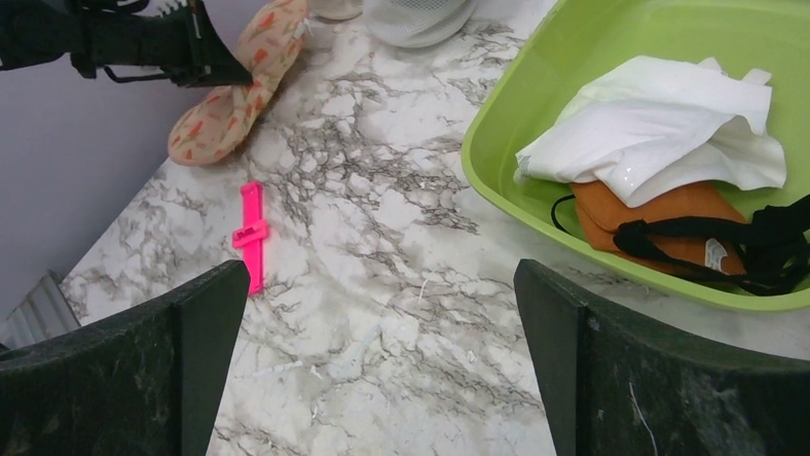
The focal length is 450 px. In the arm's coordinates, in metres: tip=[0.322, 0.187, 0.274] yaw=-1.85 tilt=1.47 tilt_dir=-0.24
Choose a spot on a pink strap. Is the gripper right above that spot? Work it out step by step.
Pink strap: at (249, 237)
Spot straight below the gripper: (519, 401)
Error right in the image: about -0.294 m
Error up in the image: about 0.211 m
Image right, in the arm's axes = (cos(yaw), sin(yaw)) = (cos(-1.85), sin(-1.85)) = (-0.276, -0.961)
Image up, in the arm's axes = (-sin(yaw), cos(yaw)) = (0.961, -0.276)
Move = error right * image right + error up * image up = -0.294 * (-0.276, -0.961) + 0.211 * (0.961, -0.276) = (0.284, 0.224) m
Target = tip + move = (0.322, 0.187) + (0.284, 0.224) = (0.606, 0.411) m
Distance to move = sqrt(0.284^2 + 0.224^2) = 0.362 m
Lined up (within 0.02 m)? 0.362 >= 0.02, so no
